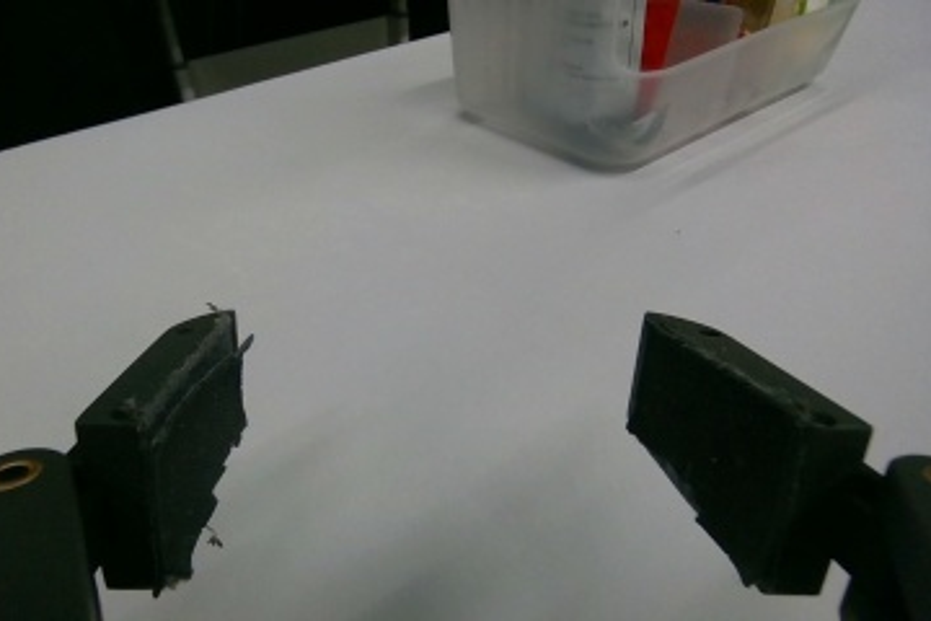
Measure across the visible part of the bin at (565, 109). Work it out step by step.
True span ≈ 22.2 cm
Edge pixels: (456, 85), (808, 85)
Apparent span = 808 - 456 = 352 px
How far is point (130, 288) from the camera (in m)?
0.231
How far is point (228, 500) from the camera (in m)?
0.153
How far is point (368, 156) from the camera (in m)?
0.315
